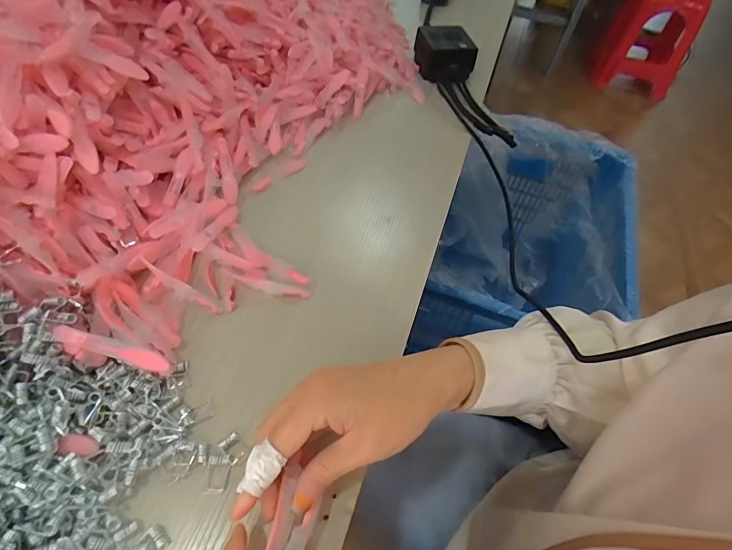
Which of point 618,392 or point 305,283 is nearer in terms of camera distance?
point 618,392

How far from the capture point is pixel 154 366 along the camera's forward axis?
0.30 m

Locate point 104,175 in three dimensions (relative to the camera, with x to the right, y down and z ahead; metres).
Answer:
(-0.225, -0.085, 0.349)

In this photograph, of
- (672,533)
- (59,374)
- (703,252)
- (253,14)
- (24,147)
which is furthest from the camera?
(703,252)

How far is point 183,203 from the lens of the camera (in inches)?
15.60

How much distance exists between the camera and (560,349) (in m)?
0.32

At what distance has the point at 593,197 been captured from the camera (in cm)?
107.4

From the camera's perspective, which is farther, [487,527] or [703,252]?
[703,252]

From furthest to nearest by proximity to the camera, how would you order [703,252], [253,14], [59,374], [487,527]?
[703,252] > [253,14] > [487,527] > [59,374]

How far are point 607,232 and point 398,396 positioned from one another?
0.96 metres

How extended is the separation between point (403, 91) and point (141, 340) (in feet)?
1.58

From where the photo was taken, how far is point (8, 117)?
0.32m

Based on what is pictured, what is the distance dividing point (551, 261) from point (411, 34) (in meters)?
0.70

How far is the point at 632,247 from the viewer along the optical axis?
0.88 m

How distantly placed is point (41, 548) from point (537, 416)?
343mm

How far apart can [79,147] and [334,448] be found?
1.015 feet

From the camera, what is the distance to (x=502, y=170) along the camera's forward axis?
47.71 inches

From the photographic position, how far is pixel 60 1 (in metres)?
0.36

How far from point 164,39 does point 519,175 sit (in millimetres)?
1048

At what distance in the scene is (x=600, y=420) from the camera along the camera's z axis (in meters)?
0.31

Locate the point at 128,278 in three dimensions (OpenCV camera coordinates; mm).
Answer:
(-204, 3, 349)

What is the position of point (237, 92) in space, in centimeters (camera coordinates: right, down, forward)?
(-15.2, -21.7, 48.2)
